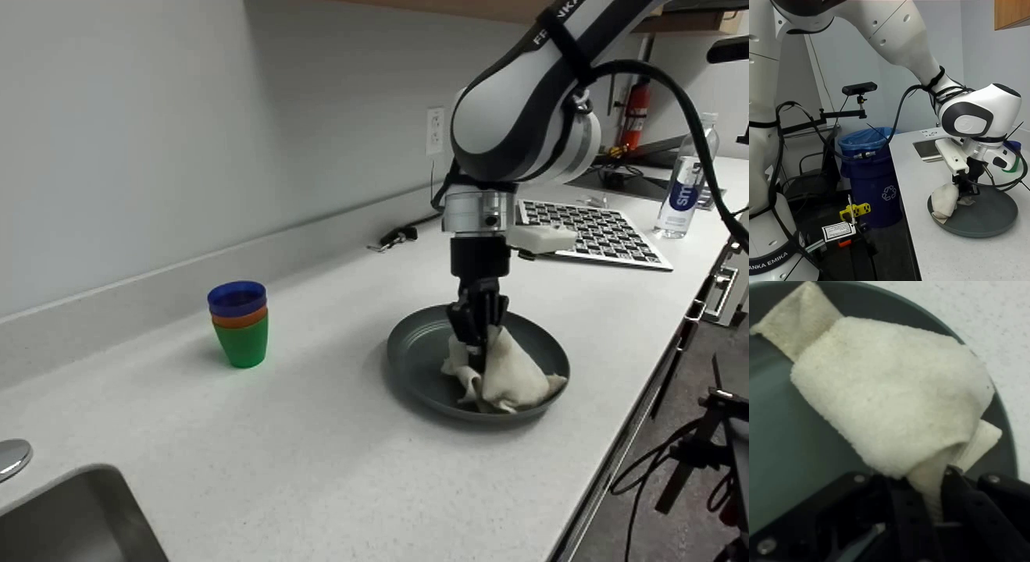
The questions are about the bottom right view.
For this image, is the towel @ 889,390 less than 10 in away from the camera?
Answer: Yes.
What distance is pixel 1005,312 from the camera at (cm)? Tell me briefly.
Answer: The range from the camera to pixel 1005,312 is 24.1 cm.
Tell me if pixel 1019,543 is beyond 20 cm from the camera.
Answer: No.
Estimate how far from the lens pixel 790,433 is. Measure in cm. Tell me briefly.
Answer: Looking through the camera, pixel 790,433 is about 16.8 cm away.
